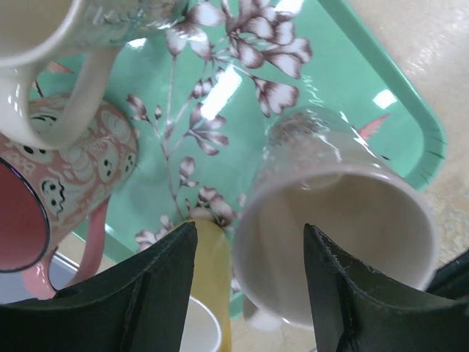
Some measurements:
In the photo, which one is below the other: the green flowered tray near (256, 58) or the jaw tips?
The jaw tips
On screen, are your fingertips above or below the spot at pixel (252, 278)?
Above
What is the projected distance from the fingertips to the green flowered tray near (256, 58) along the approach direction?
145 mm
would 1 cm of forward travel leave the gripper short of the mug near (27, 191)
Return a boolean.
True
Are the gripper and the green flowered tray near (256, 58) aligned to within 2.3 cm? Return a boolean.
True
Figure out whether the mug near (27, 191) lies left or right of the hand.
Left
